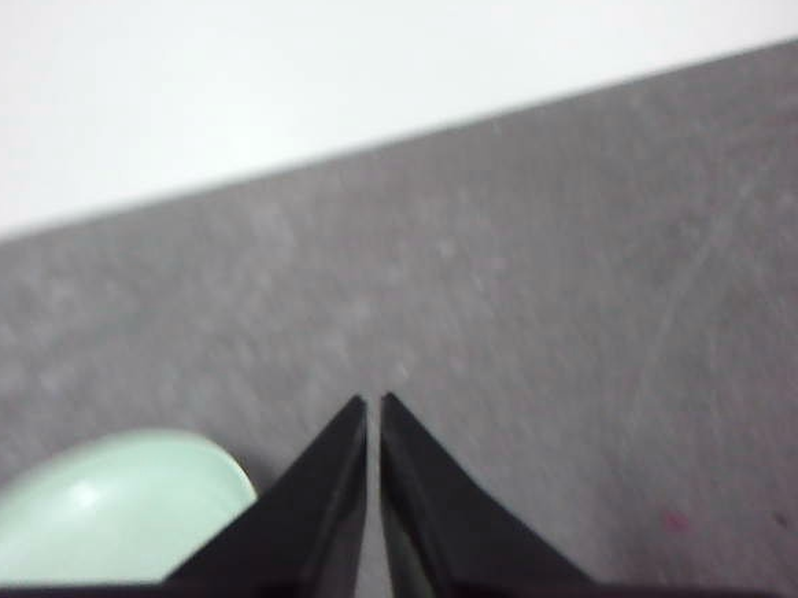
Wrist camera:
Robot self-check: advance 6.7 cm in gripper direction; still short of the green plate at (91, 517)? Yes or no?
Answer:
yes
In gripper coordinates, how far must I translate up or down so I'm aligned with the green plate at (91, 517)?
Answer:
down 17.6 cm
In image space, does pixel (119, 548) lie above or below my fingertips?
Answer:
below
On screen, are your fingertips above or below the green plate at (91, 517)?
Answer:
above
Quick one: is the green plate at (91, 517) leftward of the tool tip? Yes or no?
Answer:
yes
